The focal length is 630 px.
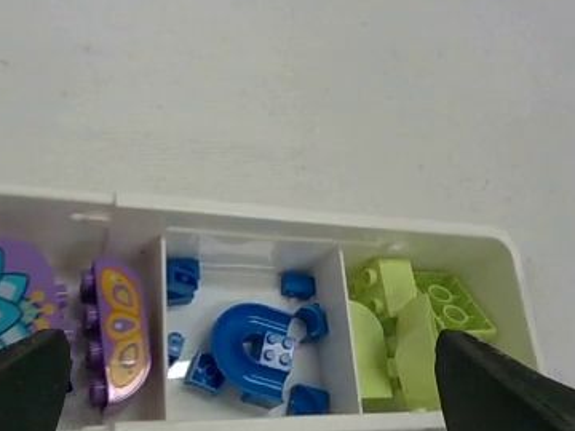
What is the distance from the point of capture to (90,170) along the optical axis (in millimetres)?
322

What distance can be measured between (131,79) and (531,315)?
0.247 m

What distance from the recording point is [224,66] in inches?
15.15

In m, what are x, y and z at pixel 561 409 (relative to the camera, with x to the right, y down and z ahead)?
(0.042, 0.030, 0.093)

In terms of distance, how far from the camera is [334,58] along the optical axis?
1.383ft

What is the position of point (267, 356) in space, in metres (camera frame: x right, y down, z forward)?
(-0.009, 0.065, 0.280)

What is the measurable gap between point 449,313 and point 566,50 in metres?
0.309

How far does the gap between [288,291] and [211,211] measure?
0.248 feet

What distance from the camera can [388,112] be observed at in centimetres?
41.7

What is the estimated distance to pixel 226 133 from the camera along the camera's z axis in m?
0.363

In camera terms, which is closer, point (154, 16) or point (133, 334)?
point (133, 334)

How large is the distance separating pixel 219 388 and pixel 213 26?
22.8 centimetres

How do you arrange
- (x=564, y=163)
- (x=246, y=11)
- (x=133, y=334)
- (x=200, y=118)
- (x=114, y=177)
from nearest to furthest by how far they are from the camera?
(x=133, y=334)
(x=114, y=177)
(x=200, y=118)
(x=246, y=11)
(x=564, y=163)

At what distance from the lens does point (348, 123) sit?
400 mm

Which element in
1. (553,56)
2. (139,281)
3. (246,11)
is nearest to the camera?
(139,281)

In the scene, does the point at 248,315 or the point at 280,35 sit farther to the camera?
the point at 280,35

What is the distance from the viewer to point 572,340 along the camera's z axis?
387 millimetres

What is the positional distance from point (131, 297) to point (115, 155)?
0.327 ft

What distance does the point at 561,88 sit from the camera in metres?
0.497

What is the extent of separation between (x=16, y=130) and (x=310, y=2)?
8.58 inches

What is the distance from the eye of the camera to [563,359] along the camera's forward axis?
14.86 inches

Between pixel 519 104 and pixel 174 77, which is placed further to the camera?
pixel 519 104

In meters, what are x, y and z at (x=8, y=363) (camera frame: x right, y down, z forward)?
(-0.053, 0.028, 0.116)
